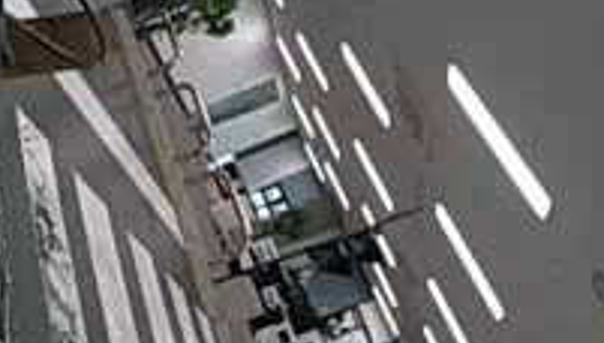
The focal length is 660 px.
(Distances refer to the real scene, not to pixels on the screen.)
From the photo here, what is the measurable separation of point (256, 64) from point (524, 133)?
466.9cm

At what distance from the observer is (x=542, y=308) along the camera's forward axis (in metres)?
5.555

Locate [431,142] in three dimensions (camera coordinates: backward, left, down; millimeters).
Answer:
(-6307, -1145, -273)

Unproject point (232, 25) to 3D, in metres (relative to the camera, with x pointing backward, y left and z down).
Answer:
(-8.346, 0.908, -1.889)

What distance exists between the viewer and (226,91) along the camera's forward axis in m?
8.559

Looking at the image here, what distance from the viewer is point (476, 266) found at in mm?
6627

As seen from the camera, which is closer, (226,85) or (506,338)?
(506,338)

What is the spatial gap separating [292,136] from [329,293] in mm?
2543

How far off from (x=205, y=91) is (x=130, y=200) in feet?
11.306

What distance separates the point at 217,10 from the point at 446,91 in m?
3.826

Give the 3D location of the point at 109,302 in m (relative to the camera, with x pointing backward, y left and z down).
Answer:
(-3.579, 1.082, 0.737)

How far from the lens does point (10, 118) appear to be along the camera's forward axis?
3134mm

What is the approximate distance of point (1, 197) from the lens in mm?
2640

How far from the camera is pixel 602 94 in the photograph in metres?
3.479

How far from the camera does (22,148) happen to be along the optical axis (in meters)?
3.135

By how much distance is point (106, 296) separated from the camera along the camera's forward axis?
356.3cm

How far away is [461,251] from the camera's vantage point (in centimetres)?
672.8

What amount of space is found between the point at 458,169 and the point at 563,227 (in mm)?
1459

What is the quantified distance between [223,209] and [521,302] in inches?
152.03
